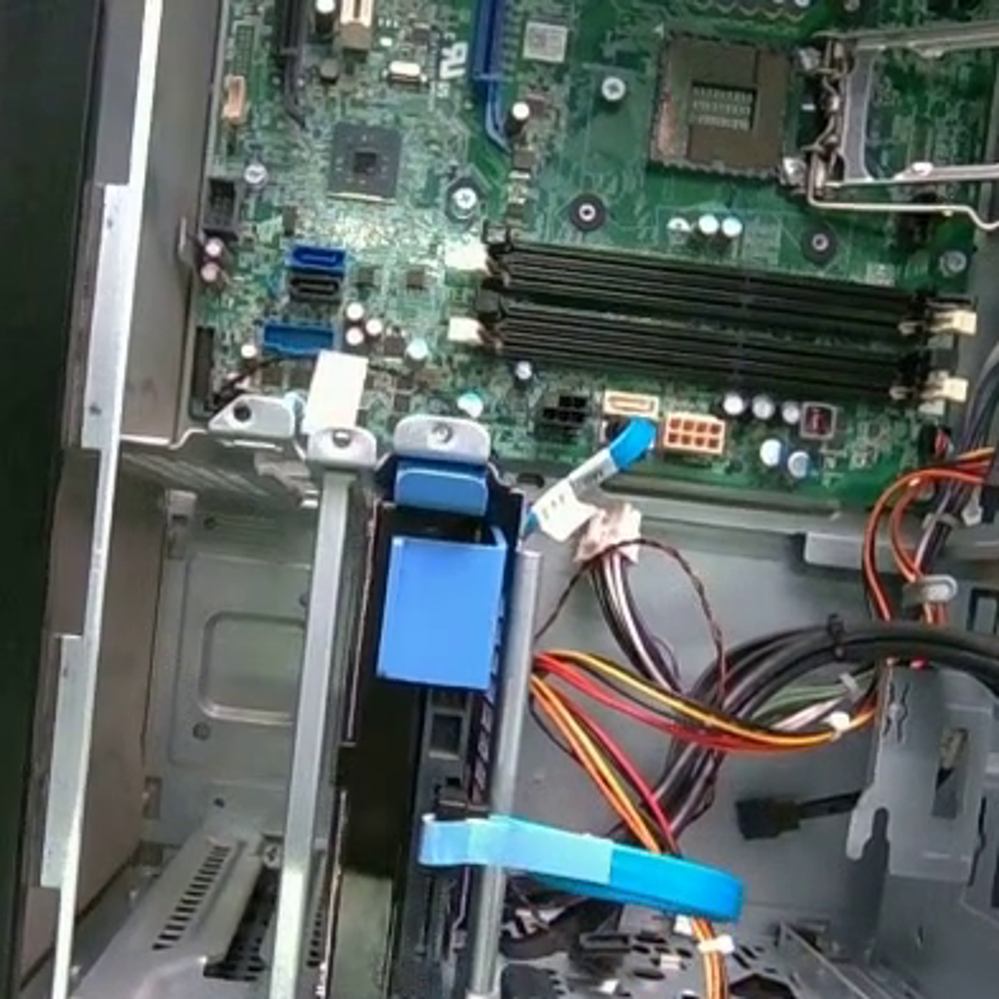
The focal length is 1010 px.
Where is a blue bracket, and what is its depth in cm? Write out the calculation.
Pixel: (591, 865)
Edge pixels: (425, 833), (744, 895)
Apparent size = sqrt((744 - 425)^2 + (895 - 833)^2) = 325 px
Real size: about 6.1 cm
Distance from the camera = focal length * real size / apparent size = 1010 * 6.1 / 325 = 19.0 cm
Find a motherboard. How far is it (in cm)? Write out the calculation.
Pixel: (535, 204)
Edge pixels: (204, 194), (972, 256)
Apparent size = sqrt((972 - 204)^2 + (256 - 194)^2) = 770 px
Real size: about 24.3 cm
Distance from the camera = focal length * real size / apparent size = 1010 * 24.3 / 770 = 31.9 cm
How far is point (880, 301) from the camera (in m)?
0.313
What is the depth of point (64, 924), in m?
0.175
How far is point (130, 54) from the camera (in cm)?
16.6
